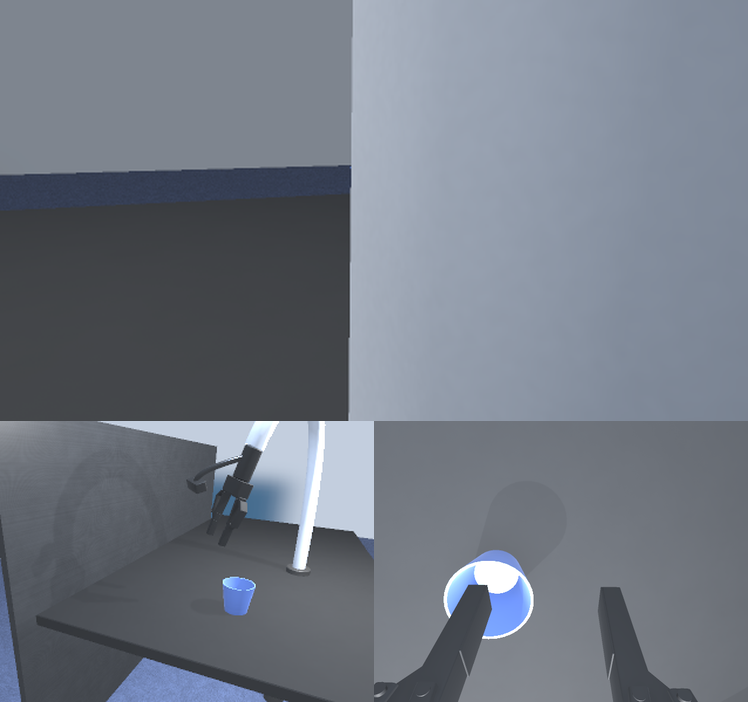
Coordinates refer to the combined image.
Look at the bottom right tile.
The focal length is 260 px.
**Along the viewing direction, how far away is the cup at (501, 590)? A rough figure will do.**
Roughly 34 cm from the viewpoint.

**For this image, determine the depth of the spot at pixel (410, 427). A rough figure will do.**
Depth: 27 cm.

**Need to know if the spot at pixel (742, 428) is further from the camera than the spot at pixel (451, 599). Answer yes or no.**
yes

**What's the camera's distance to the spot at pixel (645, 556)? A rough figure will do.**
That's 36 cm.

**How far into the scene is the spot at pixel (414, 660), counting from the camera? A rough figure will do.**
About 36 cm.

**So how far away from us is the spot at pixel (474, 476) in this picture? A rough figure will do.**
Around 29 cm.

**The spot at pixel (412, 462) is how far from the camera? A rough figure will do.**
It's roughly 28 cm from the lens.

